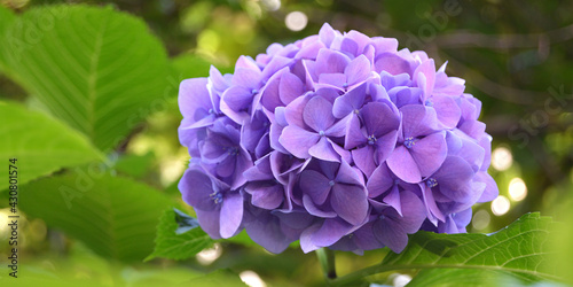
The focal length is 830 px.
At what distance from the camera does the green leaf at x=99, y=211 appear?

51.2 centimeters.

